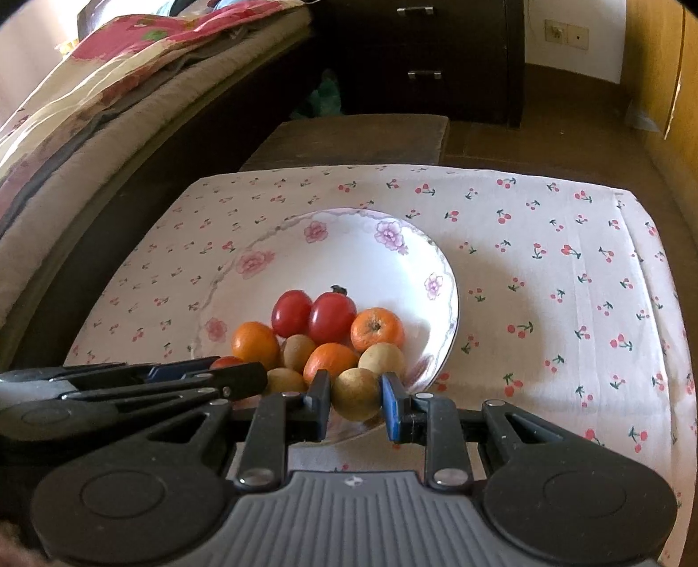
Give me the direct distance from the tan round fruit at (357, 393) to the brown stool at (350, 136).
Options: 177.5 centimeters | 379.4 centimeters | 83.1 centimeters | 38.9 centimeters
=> 38.9 centimeters
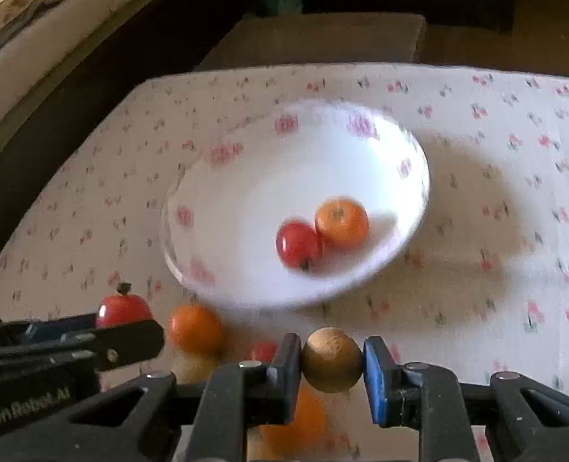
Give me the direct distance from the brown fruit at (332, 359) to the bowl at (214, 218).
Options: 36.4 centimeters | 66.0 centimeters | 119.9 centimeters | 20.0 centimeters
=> 20.0 centimeters
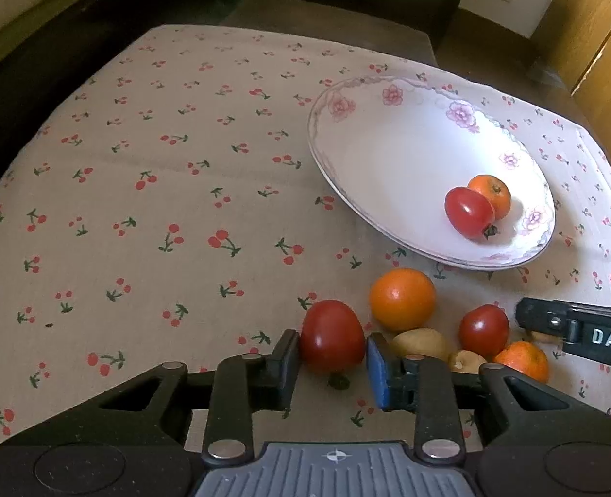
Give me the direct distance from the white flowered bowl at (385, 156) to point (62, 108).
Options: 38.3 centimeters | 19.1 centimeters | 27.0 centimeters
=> 27.0 centimeters
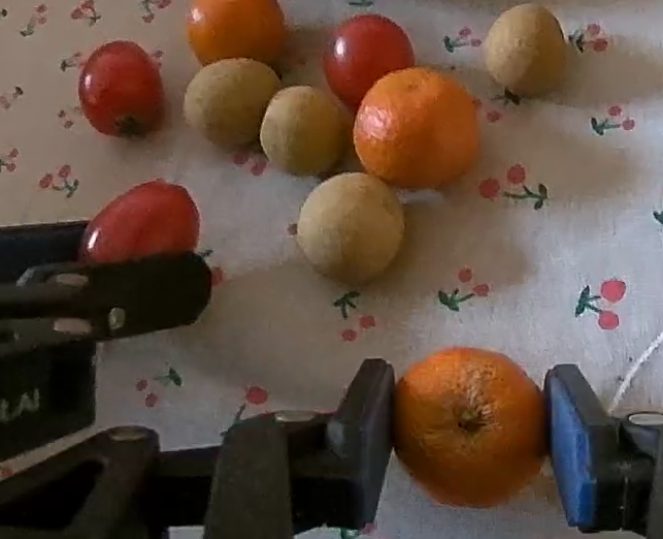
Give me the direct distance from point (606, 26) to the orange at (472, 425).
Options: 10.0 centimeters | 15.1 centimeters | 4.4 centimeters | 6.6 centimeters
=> 15.1 centimeters
